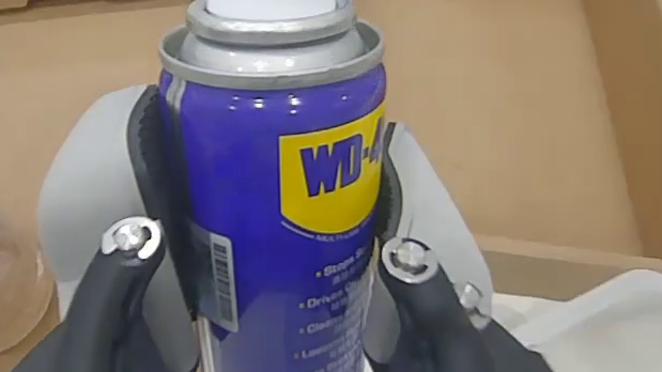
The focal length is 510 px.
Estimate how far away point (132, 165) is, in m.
0.102
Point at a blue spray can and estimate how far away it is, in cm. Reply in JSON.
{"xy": [271, 83], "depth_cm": 9.3}
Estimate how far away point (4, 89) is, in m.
0.348
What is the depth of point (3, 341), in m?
0.258
